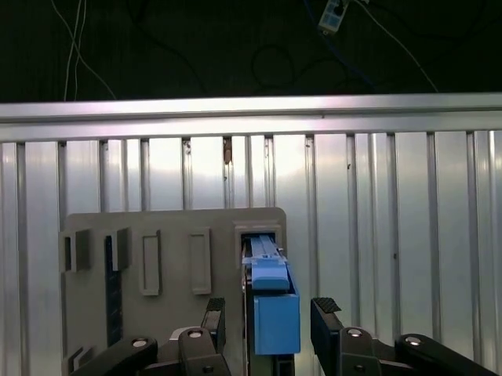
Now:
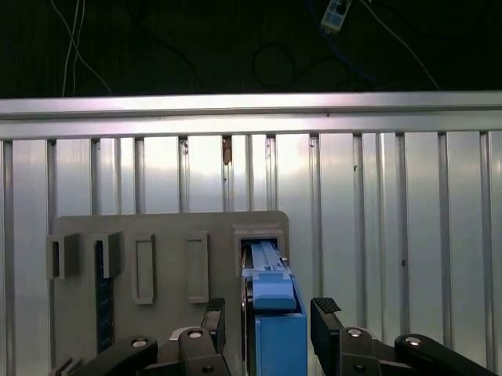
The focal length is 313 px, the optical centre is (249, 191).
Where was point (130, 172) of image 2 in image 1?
[136, 172]
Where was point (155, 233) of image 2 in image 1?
[160, 229]
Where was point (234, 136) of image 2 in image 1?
[234, 137]
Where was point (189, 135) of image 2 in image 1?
[192, 137]
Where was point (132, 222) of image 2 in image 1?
[139, 218]
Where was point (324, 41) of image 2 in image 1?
[322, 42]
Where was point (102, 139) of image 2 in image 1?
[109, 141]
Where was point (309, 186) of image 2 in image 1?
[305, 184]
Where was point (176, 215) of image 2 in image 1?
[179, 211]
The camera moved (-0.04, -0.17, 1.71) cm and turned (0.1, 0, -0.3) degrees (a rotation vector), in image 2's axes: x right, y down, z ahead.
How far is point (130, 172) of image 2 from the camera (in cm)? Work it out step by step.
Match in image 1: (136, 172)
Lens distortion: small
With the camera's turn undone = (136, 172) rotated by (-0.1, 0, 0.3) degrees = (136, 172)
Disparity in x = 136 − 130 = 6 px, too small to triangulate
Estimated depth ≈ 28.3 cm
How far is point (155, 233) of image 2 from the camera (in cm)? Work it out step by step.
Match in image 1: (160, 229)
Lens distortion: small
With the camera's turn undone = (160, 229) rotated by (-0.1, 0, 0.3) degrees = (160, 229)
Disparity in x = 160 − 155 = 5 px, too small to triangulate
Estimated depth ≈ 27.3 cm
